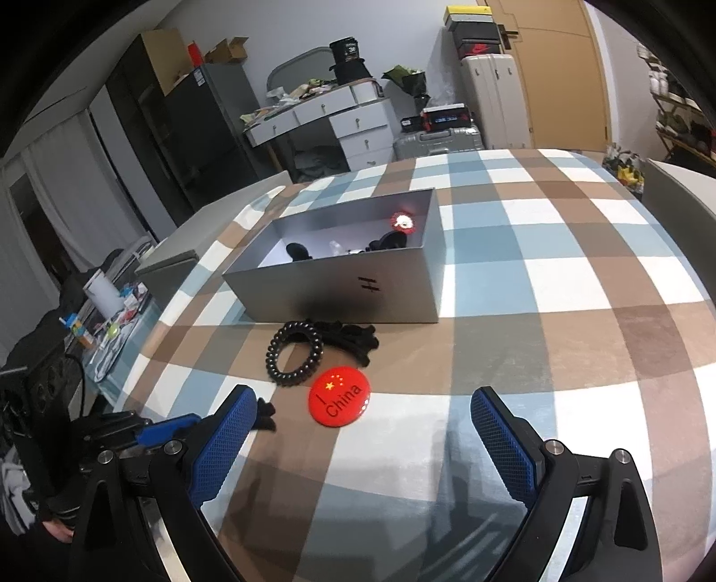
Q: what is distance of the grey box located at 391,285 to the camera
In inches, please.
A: 7.1in
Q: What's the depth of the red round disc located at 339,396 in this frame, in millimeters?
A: 169mm
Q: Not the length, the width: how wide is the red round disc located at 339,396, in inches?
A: 1.7in
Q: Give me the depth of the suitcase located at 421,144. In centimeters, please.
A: 121.4cm
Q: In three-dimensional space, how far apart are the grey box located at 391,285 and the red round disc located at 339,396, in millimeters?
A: 80mm
